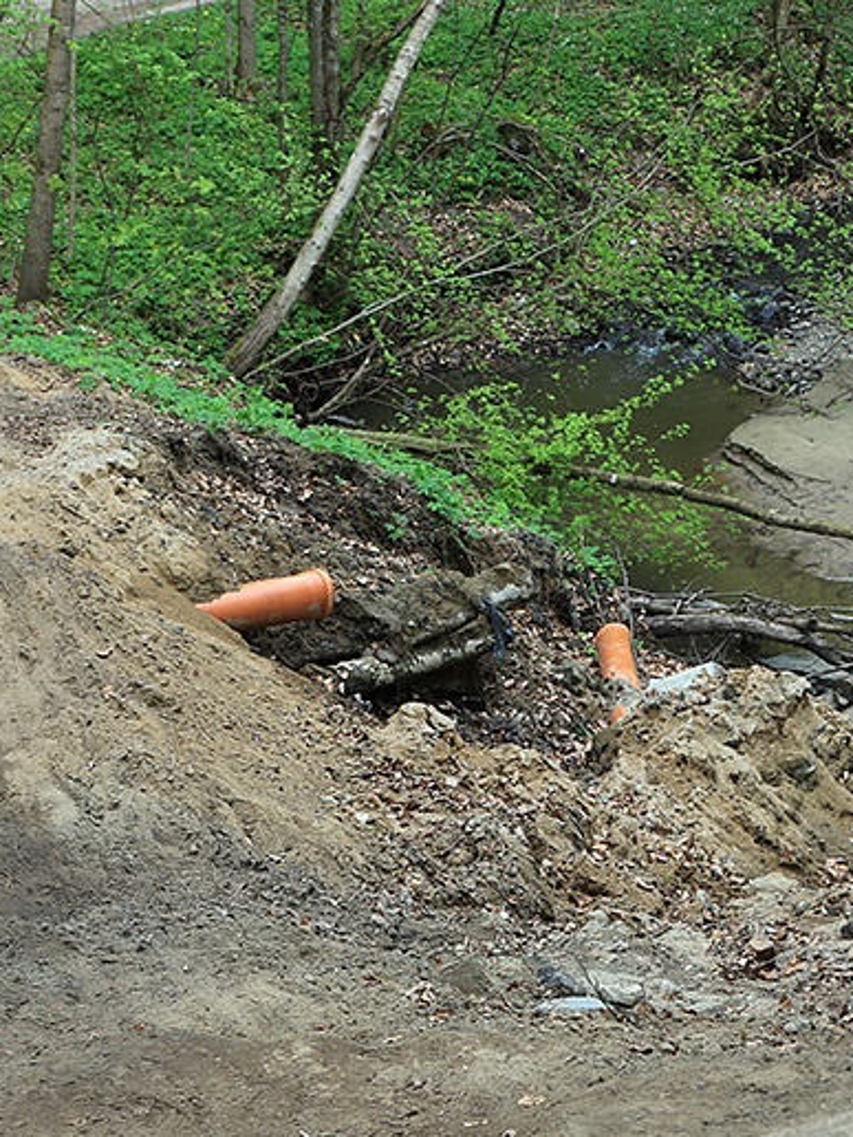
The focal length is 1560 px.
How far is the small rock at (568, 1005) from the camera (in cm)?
670.3
